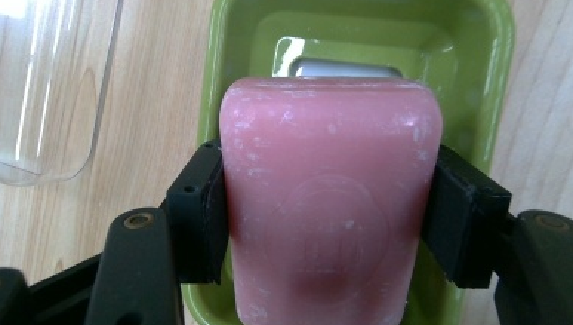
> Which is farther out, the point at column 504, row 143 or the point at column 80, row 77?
The point at column 80, row 77
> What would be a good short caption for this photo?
Pink bar above a green dish
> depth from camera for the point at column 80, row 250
Around 16.1 cm
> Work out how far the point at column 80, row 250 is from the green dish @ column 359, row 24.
Around 16.5 cm
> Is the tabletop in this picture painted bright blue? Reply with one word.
No
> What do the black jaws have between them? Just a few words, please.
A pink, soap-like bar
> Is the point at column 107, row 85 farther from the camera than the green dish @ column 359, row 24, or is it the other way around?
The point at column 107, row 85
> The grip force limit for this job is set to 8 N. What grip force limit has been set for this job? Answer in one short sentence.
The grip force limit is 8 N.
